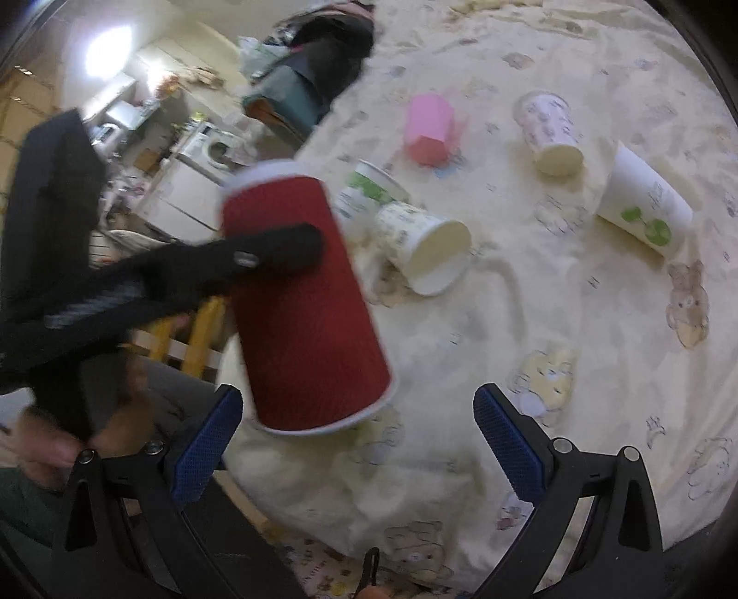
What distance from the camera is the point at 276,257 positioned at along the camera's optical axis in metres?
0.105

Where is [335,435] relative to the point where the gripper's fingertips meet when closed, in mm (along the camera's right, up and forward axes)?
(-20, -76, 99)

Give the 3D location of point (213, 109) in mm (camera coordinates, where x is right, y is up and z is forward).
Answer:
(-1545, 2114, 2208)

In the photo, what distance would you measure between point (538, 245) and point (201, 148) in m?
3.071

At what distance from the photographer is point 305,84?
0.545 m

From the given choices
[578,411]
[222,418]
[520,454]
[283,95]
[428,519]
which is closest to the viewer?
[520,454]

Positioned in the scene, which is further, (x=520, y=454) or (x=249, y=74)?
(x=249, y=74)

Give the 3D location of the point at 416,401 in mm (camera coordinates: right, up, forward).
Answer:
(46, -74, 210)

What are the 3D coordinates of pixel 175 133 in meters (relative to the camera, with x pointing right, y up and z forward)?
(-2.029, 1.921, 2.235)

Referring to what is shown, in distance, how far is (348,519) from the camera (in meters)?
0.188

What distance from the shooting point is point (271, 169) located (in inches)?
4.96

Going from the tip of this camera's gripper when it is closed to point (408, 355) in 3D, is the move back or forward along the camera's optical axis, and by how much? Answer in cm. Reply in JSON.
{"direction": "forward", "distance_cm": 10.0}

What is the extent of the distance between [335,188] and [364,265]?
150mm

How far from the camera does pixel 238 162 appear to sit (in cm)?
83.4

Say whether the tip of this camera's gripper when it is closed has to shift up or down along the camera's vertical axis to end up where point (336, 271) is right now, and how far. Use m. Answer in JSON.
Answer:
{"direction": "up", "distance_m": 0.052}

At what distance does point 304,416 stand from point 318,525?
16.1cm

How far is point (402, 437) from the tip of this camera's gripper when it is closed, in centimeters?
10.3

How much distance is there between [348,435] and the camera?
22.2cm

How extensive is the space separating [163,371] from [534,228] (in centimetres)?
45.8

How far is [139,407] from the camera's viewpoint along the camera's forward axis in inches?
4.11

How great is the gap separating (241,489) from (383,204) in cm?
34.6

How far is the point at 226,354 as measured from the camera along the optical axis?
0.379 metres

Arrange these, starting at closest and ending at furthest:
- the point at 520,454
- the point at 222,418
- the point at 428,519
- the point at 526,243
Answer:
the point at 520,454 → the point at 222,418 → the point at 428,519 → the point at 526,243

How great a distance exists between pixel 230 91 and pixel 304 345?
3.608 metres

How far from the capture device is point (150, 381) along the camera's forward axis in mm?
271

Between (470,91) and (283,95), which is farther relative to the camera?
(283,95)

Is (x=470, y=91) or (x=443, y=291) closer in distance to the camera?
(x=443, y=291)
